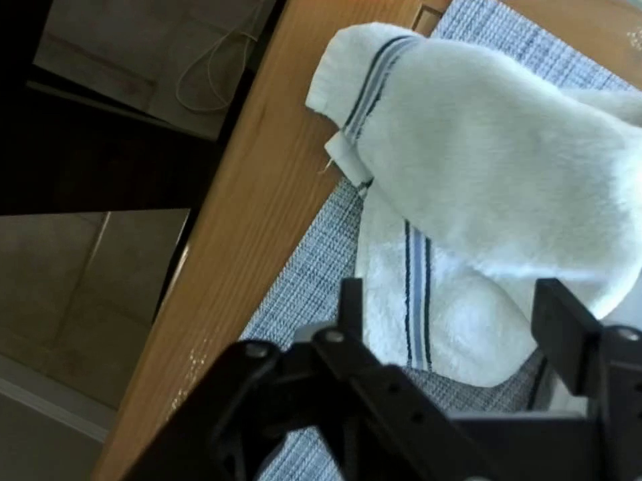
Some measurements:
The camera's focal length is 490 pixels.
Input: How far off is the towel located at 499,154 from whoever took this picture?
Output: I'd say 0.271 m.
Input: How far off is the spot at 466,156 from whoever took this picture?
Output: I'd say 0.280 m.
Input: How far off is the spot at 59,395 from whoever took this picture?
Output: I'd say 1.091 m.
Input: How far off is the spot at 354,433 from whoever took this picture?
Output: I'd say 0.102 m.
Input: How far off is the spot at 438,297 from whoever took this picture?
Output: I'd say 0.313 m.
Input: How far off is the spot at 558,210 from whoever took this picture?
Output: I'd say 0.258 m.
